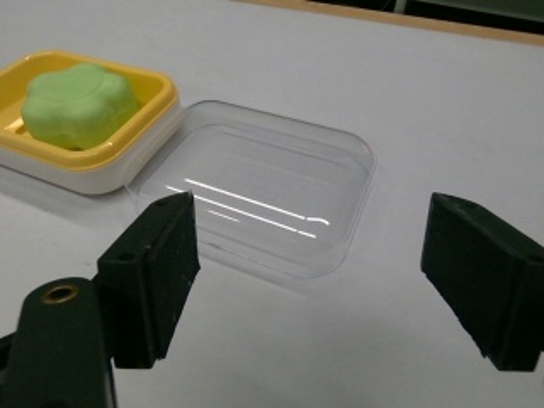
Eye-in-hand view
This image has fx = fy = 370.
> Find the distance between point (289, 17) and the camera. Give it in cm. Leave out the unit.
38.9
> What is the range offset of the soap dish at pixel (60, 148) behind point (487, 272) (cm)? Leave out the unit.
12.8
> What depth does the camera see point (434, 269) at (cm)? Leave out the unit.
9.4
> Point (67, 301) is how far from the camera (cm)? Leave out the unit.
6.3
> Point (357, 162) further away than point (413, 85)? Yes or no?
No
> Estimate depth: point (109, 70). Give it in cm. Leave out the unit.
26.1
> Estimate the real-world distance between the soap dish at pixel (60, 148) and point (357, 162). Give it in cm. Leave out the unit.
17.4
> How far does point (413, 85) sit from point (67, 301) (cm)? Leave out the unit.
29.9
